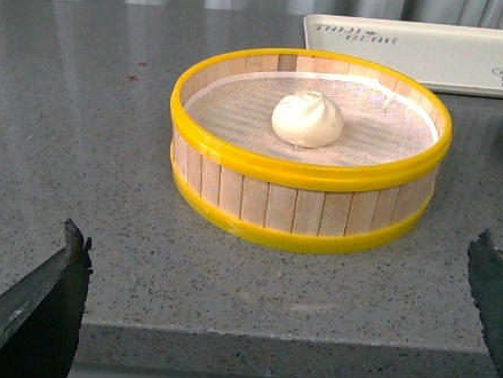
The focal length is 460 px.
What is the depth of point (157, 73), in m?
0.55
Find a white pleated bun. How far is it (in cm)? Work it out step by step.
Position in the image: (308, 119)
Endpoints: (271, 119), (343, 119)
Size in pixels = 343 − 271 = 72 px
Physical size ≈ 5.7 cm
Distance = focal length × physical size ÷ size in pixels = 460 × 5.7 ÷ 72 = 36.4 cm
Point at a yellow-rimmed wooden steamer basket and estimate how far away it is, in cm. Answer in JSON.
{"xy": [309, 206], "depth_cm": 28.0}
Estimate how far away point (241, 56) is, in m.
0.43
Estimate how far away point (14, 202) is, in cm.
33.1
